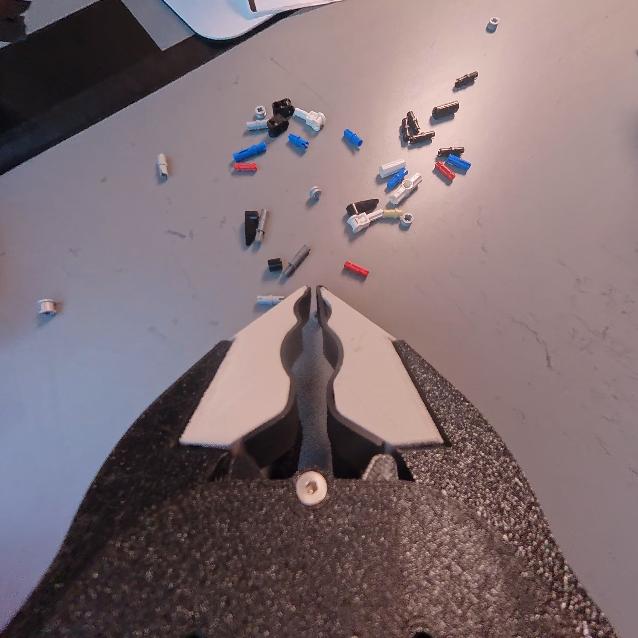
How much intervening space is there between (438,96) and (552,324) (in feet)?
0.580

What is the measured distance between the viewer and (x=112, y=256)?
173 millimetres

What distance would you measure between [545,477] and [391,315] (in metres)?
0.113

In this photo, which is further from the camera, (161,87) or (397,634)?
(161,87)

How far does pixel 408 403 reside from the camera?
7.4cm

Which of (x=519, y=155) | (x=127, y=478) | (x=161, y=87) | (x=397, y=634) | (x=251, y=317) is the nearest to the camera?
(x=397, y=634)

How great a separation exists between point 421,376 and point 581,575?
146 millimetres

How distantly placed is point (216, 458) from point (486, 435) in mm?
65

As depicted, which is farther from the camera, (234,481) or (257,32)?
(257,32)

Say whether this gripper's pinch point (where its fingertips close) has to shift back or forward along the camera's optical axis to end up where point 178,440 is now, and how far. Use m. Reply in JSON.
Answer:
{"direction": "back", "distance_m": 0.088}

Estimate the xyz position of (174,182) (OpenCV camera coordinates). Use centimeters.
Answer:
(-9.9, -9.4, 18.4)

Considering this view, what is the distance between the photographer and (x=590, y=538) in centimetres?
13.0

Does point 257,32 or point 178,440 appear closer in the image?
point 178,440

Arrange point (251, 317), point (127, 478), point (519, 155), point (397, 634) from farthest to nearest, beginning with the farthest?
point (519, 155) → point (251, 317) → point (127, 478) → point (397, 634)

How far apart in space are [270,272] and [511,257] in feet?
0.491

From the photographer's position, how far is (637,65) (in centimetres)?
19.5

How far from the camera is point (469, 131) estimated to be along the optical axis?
0.187 meters

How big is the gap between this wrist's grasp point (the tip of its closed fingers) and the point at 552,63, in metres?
0.250

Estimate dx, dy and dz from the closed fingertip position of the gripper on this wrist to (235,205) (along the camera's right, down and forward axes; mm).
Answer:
(-56, -62, 26)

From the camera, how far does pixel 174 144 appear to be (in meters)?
0.191

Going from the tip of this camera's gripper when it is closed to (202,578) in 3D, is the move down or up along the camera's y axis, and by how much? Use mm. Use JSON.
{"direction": "down", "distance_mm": 54}

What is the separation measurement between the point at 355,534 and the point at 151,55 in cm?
32.6

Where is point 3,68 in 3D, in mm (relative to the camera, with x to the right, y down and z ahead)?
(-249, -198, 212)

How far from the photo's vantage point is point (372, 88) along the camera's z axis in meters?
0.198

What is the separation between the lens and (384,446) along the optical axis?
2.53 inches

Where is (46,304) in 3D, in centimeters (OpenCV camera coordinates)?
(-16.3, -0.9, 16.0)

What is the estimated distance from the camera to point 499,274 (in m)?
0.163
